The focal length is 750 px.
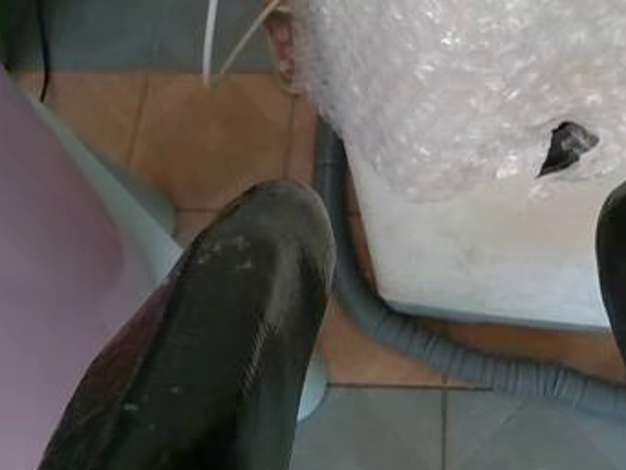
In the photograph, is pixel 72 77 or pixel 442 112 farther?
pixel 72 77

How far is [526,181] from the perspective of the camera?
313 mm

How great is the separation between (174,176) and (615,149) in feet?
2.250

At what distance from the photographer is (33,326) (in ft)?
1.110

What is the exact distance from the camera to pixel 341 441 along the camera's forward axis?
31.31 inches

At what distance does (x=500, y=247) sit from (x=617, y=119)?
0.271m

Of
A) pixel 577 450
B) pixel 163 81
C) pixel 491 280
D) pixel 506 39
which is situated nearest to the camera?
pixel 506 39

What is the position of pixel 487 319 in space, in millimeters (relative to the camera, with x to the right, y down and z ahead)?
(182, 88, 766)

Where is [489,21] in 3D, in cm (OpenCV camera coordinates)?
(5.6, -6.8, 23.0)

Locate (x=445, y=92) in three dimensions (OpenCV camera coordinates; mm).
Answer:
(48, -52, 265)

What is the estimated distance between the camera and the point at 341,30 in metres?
0.276

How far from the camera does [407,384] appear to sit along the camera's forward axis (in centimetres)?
80.2

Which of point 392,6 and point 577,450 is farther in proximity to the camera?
point 577,450

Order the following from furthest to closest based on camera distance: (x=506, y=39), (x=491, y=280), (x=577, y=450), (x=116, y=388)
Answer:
(x=577, y=450)
(x=491, y=280)
(x=506, y=39)
(x=116, y=388)

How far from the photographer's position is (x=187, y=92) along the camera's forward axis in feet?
3.072

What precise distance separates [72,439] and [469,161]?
0.839 feet

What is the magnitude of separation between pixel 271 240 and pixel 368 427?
0.746 metres

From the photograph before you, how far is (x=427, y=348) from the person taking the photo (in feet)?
2.569

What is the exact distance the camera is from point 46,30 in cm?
98.7

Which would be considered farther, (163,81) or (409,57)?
(163,81)

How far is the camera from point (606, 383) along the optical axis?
2.475 feet

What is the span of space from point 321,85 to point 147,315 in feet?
0.847
